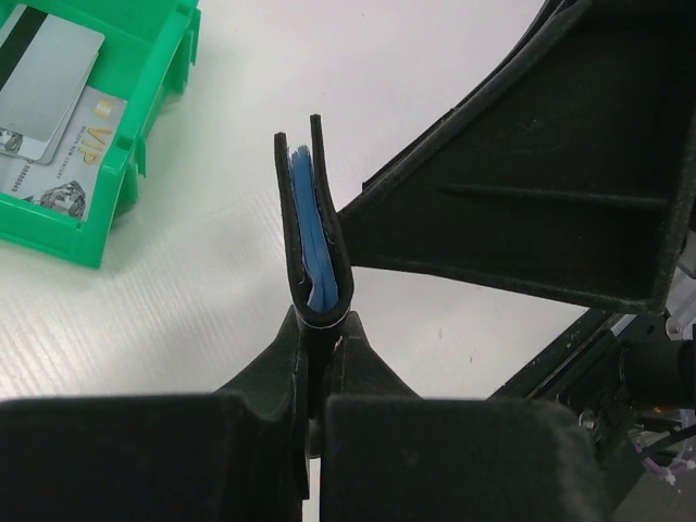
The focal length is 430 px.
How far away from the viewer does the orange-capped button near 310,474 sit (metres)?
The camera can't see the orange-capped button from here.
What is the distance between the camera and the black card holder near 326,256 (metres)?
Its depth is about 0.104 metres.
